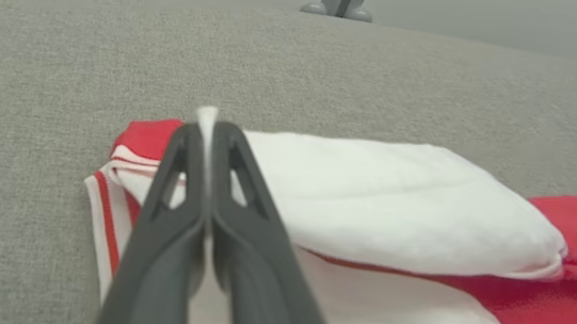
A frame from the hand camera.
Input: From this vantage point, how far off is the surface at (79,226) (cm)? Digits only.
Output: 19.9
Input: Determine whether the surface at (54,305) is located at a distance greater than 14 centimeters from the camera. (yes/no)
Output: Yes.
Input: Which is closer to the camera if you compare the surface at (163,21) and the surface at (97,209)?
Output: surface at (97,209)
Input: Which one is less deep in the scene, the surface at (178,93) or the surface at (4,275)?
Output: surface at (4,275)
Input: Depth reading at the surface at (71,10) (cm)? Digits only.
Output: 32.0
